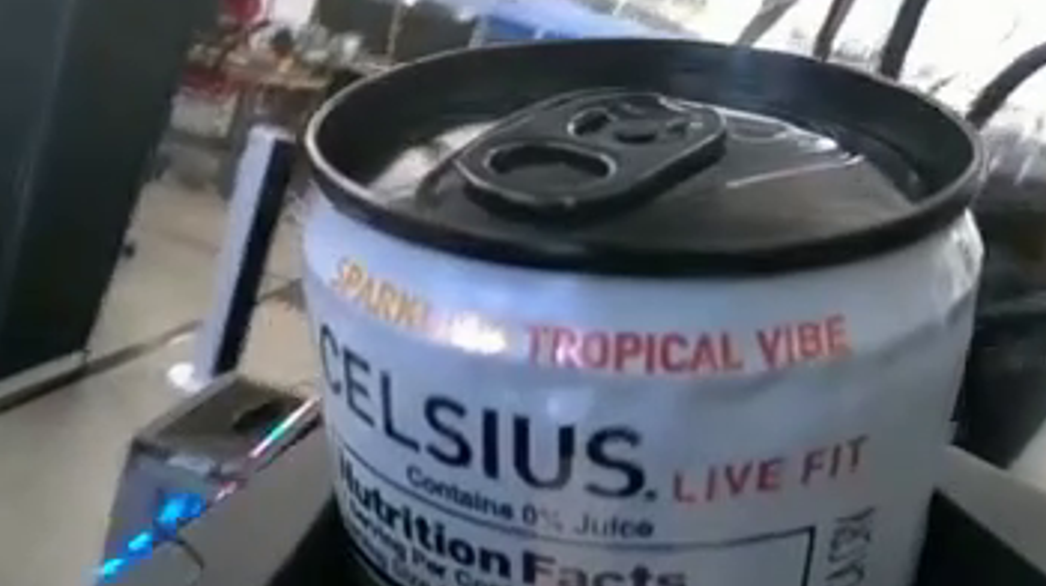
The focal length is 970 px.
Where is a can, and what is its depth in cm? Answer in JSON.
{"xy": [644, 243], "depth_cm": 6.0}
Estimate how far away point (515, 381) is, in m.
0.062
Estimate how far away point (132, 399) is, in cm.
309.9
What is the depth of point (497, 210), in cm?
7.3
